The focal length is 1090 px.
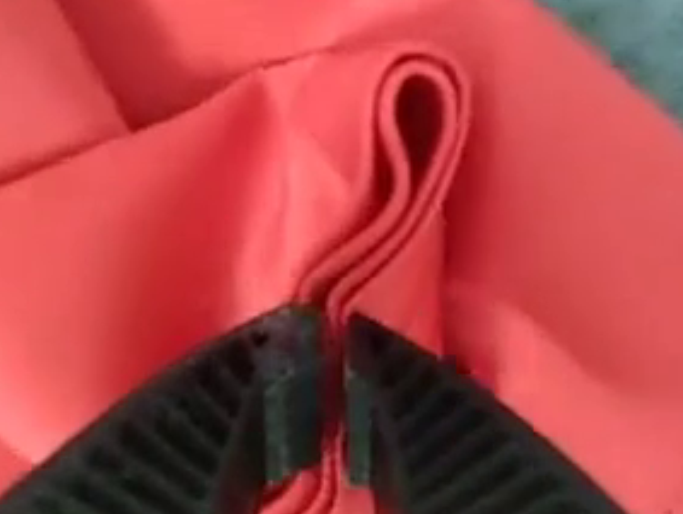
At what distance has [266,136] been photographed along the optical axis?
13.0 cm

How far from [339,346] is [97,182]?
0.034m

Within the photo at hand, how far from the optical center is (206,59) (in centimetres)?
13.0

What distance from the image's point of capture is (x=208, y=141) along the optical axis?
5.07 inches

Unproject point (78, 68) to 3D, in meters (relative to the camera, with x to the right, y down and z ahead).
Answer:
(-0.030, -0.022, 0.125)

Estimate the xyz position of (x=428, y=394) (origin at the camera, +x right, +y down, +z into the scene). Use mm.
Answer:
(9, 14, 115)

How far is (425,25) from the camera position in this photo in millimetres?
124

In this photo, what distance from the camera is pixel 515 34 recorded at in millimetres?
123

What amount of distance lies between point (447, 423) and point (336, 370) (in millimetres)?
21

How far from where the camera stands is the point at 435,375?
118mm

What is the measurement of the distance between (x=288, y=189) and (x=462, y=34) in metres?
0.028

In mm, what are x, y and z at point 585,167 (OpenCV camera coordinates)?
(29, -11, 127)

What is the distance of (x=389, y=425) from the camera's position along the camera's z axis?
0.111m

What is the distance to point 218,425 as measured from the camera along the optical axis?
11.1 cm

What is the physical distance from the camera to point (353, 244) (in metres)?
0.128
